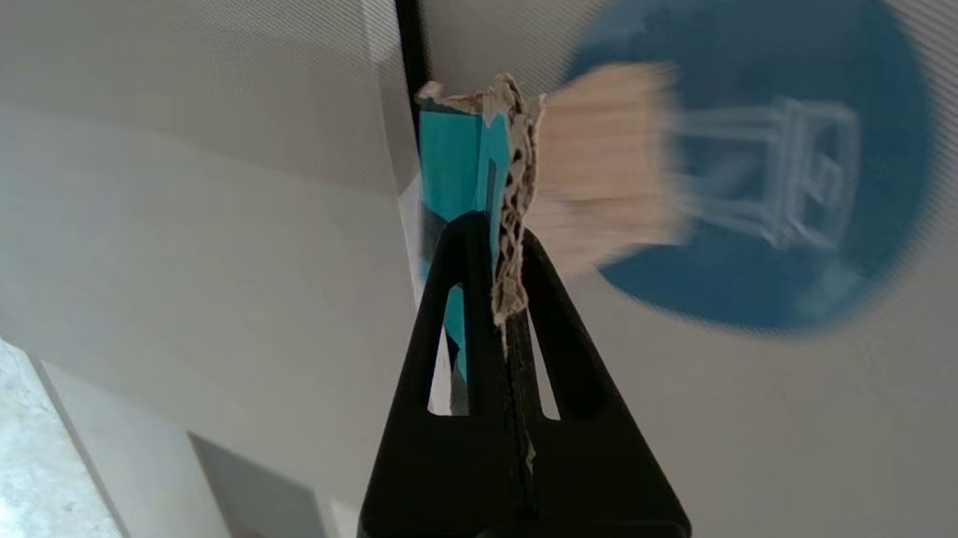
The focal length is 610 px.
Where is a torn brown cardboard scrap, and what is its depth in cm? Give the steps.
Position in the image: (605, 213)
Opposite edges: (590, 73), (610, 260)
Size in pixels = √((610 - 590)² + (260 - 73)²) = 188 px
Physical size ≈ 5.3 cm
Depth = focal length × physical size / size in pixels = 610 × 5.3 / 188 = 17.2 cm
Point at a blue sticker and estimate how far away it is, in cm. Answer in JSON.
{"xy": [800, 126], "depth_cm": 13.0}
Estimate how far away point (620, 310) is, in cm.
18.4
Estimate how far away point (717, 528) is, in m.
0.199
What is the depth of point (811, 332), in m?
0.150
